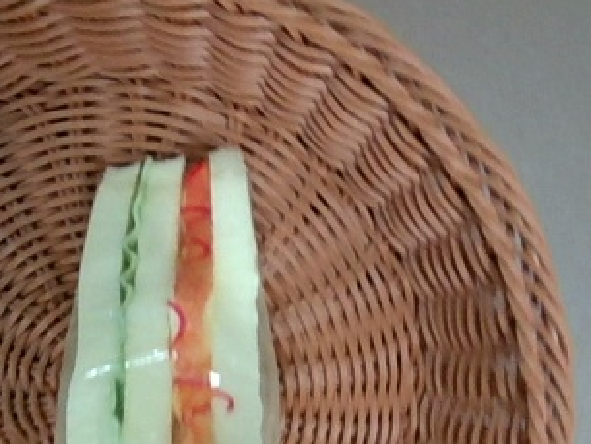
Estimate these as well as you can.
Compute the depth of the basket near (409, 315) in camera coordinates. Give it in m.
0.268 metres.

